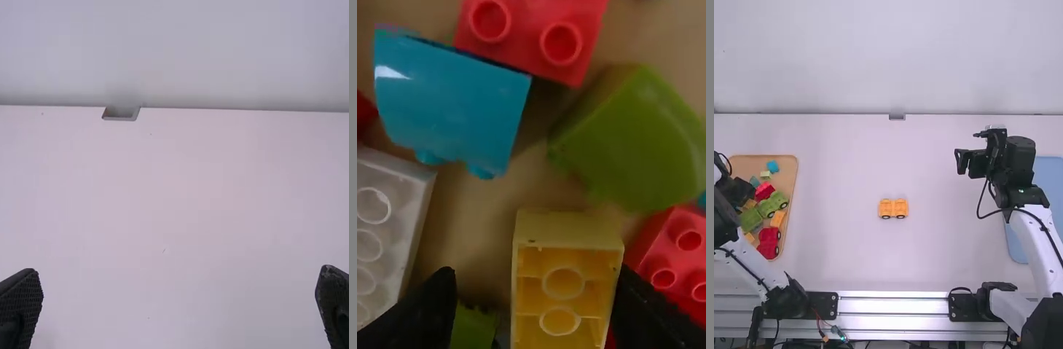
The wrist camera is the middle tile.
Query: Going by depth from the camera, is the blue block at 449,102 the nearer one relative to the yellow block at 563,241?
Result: yes
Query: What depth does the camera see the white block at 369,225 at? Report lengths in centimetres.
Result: roughly 9.5 centimetres
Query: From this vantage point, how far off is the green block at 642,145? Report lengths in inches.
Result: roughly 2.5 inches
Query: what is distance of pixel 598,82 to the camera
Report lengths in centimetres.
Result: roughly 8.2 centimetres
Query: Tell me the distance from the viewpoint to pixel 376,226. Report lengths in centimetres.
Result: roughly 9.5 centimetres
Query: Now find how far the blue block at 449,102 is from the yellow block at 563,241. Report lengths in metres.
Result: roughly 0.049 metres
